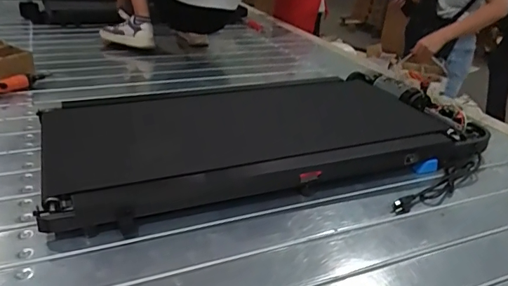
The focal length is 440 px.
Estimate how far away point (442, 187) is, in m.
0.986
